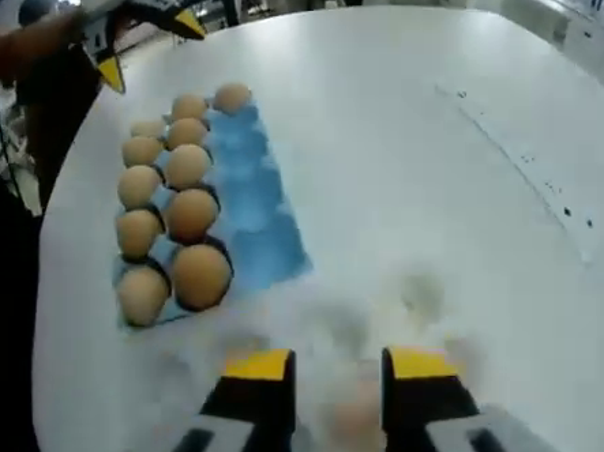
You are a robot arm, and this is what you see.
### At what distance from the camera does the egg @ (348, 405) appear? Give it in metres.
0.119

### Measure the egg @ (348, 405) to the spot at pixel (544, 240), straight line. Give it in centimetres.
20.5

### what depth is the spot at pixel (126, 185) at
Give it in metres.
0.199

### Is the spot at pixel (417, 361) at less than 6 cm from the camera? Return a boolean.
false

